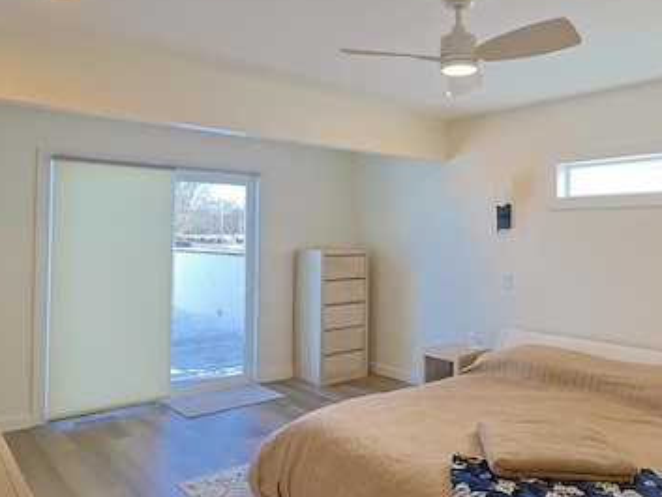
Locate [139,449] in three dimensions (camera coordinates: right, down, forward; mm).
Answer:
(-1242, 1318, 3825)

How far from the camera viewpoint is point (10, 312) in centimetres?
413

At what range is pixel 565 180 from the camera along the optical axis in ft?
13.2

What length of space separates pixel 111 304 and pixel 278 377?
1755 millimetres

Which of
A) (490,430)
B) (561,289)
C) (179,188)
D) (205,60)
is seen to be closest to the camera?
(490,430)

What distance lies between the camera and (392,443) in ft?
8.39

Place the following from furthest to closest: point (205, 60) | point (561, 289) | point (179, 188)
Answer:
point (179, 188) → point (561, 289) → point (205, 60)

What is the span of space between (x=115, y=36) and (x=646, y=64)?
304 centimetres

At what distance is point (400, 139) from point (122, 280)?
99.8 inches

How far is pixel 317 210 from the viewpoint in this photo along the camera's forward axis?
18.8 ft

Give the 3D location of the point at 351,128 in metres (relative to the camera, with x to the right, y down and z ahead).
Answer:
(0.18, -0.94, 4.24)

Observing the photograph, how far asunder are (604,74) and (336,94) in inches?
73.3

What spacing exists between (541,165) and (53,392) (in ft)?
13.4

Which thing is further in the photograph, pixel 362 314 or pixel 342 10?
pixel 362 314

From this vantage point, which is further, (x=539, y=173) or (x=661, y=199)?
(x=539, y=173)

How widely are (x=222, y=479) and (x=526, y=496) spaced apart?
1981 millimetres

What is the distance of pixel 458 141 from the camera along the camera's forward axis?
4.80m

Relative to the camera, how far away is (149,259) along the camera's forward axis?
470 cm

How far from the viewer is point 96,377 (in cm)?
451

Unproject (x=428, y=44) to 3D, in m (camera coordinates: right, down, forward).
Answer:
(0.53, -1.09, 2.83)

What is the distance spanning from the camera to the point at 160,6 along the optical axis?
2.56 metres

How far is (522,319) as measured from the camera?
169 inches

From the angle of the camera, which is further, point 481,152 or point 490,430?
point 481,152
